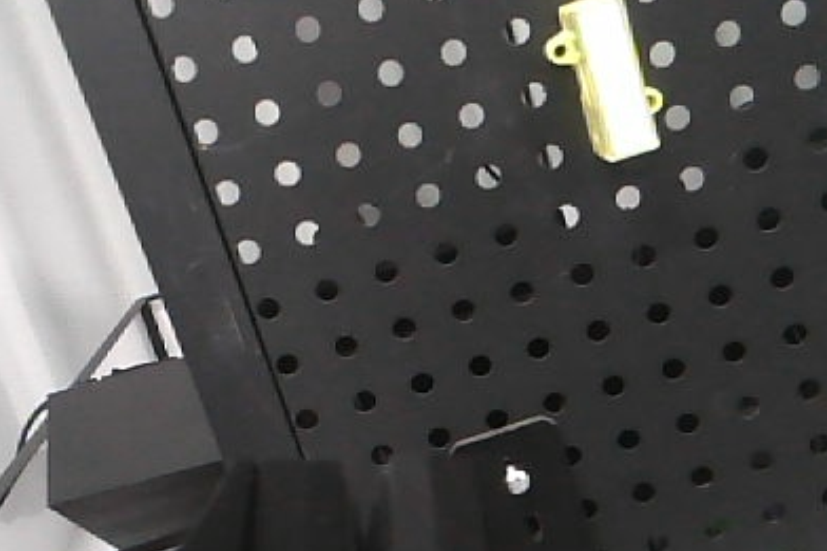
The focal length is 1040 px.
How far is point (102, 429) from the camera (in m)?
0.339
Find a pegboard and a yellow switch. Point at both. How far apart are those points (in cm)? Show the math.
Pegboard: at (779, 324), depth ≈ 27.1 cm
Yellow switch: at (595, 43), depth ≈ 23.6 cm
Difference across the image ≈ 8.6 cm
Depth difference = 27.1 - 23.6 = 3.5 cm
Distance = √(difference across the image² + depth difference²) = √(8.6² + 3.5²) = 9.3 cm
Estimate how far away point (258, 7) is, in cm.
24.3
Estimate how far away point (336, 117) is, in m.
0.251
